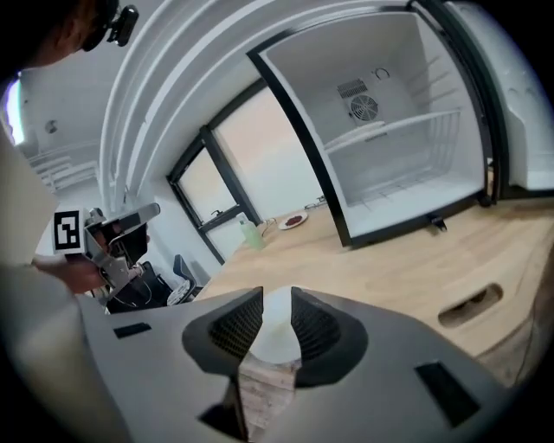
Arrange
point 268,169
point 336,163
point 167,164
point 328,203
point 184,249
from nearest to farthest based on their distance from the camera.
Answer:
1. point 328,203
2. point 336,163
3. point 268,169
4. point 167,164
5. point 184,249

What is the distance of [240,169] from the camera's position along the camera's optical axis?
1.148 meters

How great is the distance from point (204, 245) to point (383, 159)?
197.7 cm

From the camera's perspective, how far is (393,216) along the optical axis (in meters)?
0.216

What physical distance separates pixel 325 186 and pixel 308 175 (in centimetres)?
83.5

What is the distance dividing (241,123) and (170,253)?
2.031 metres

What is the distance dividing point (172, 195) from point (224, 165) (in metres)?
0.976

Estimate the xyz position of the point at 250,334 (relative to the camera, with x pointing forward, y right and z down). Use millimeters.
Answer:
(85, -21, 89)

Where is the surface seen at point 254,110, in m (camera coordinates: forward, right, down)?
(0.869, -0.180, -0.929)

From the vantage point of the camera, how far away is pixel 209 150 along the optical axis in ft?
3.516

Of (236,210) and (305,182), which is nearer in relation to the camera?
(305,182)

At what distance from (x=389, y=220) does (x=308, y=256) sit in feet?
0.704

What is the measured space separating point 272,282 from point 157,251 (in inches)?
92.96

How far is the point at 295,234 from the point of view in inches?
19.75

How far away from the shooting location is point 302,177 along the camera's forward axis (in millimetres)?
1002

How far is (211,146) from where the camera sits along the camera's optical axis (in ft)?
3.432

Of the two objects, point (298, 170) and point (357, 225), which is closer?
point (357, 225)

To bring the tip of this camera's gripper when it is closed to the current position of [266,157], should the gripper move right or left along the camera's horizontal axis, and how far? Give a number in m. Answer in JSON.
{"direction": "left", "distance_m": 0.082}

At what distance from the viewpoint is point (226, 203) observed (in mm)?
1357

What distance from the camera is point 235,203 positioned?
1.310 m

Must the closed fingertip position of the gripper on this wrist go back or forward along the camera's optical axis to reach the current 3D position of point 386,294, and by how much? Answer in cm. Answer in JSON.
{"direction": "forward", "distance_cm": 4.4}

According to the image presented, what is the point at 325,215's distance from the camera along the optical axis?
0.526 metres

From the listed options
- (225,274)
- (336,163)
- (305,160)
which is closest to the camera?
(336,163)

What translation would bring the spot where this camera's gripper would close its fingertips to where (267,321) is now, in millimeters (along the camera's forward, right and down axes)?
(113, -12, 138)

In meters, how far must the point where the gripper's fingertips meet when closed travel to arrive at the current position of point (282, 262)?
0.280

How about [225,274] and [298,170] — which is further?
[298,170]

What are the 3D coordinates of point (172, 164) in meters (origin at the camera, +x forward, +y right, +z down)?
(1.267, -1.267, -0.715)
